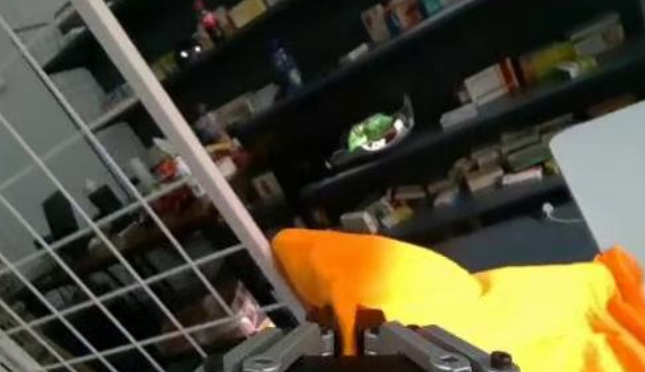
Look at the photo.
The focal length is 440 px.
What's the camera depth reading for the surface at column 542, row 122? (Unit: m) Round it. 1.7 m
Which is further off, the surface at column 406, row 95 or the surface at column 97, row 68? The surface at column 97, row 68
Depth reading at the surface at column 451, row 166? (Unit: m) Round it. 2.0 m
